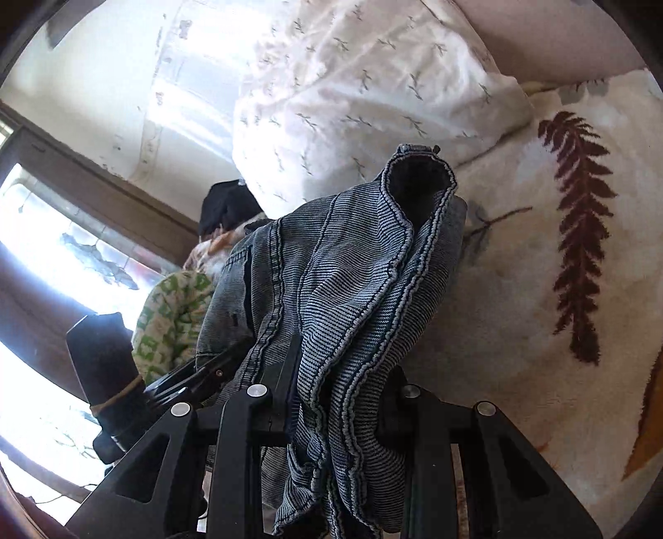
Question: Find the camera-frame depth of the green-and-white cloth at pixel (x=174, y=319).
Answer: 42.4 centimetres

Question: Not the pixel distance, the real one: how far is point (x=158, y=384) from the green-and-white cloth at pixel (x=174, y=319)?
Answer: 28.6 centimetres

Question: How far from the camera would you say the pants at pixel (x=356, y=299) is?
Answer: 8.4 centimetres

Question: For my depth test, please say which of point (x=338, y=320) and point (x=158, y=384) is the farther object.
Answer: point (x=158, y=384)

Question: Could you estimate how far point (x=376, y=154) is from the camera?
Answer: 21.8 centimetres

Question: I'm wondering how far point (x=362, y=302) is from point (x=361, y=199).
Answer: 6.0 centimetres

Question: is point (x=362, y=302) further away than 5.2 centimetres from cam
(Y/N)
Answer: Y

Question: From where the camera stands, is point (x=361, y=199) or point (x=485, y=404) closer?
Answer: point (x=485, y=404)

